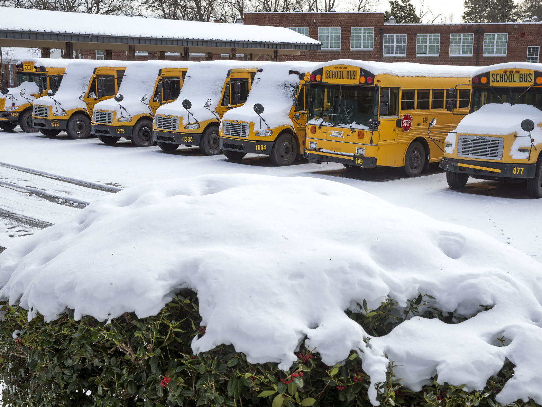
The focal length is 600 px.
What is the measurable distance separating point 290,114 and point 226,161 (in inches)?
96.5

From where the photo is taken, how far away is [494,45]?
5038 centimetres

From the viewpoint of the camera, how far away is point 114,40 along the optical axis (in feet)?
121

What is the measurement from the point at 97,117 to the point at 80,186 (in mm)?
8733

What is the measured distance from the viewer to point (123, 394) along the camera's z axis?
2425mm

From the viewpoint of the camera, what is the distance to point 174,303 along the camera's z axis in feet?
8.17

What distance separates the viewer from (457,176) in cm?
1265

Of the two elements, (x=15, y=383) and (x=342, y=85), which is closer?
(x=15, y=383)

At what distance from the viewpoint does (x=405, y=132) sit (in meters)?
14.0

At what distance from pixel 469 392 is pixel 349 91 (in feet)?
40.0

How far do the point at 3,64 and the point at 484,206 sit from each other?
67469 millimetres

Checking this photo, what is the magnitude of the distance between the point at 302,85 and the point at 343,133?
8.83 ft

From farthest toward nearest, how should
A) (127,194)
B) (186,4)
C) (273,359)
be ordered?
1. (186,4)
2. (127,194)
3. (273,359)

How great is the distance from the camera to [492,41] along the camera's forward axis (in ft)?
165

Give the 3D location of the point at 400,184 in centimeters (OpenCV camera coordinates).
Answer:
(290, -43, 1339)

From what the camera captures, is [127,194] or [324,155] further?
[324,155]

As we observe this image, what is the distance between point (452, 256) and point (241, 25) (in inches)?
1762

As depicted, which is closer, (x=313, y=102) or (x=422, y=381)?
(x=422, y=381)

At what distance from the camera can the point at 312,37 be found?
5387 centimetres

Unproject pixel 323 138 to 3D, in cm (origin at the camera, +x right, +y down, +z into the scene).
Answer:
(127, -157, 1434)

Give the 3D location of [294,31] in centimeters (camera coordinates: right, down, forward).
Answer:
(187, -1381, 4798)

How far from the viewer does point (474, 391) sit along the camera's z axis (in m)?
2.26

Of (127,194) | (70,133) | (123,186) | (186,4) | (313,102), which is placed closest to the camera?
(127,194)
